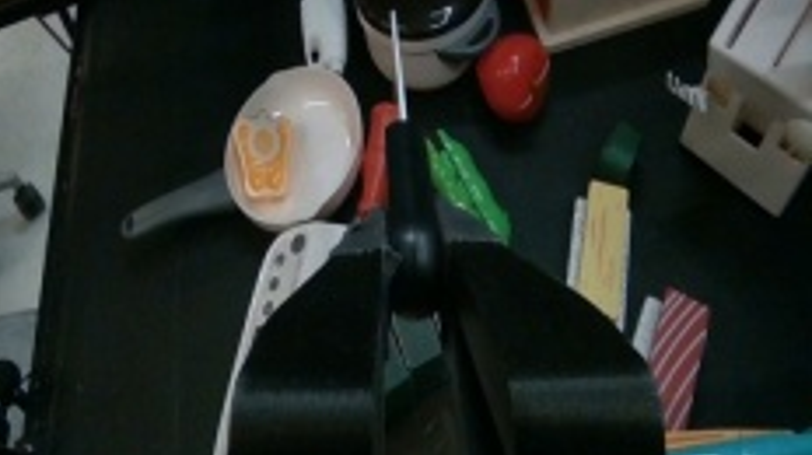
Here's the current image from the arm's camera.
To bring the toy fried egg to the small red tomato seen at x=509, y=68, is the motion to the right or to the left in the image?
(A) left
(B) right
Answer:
(B) right
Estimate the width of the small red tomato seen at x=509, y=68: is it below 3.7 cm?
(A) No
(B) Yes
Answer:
(A) No
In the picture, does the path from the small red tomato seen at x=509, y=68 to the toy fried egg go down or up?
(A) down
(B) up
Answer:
(A) down
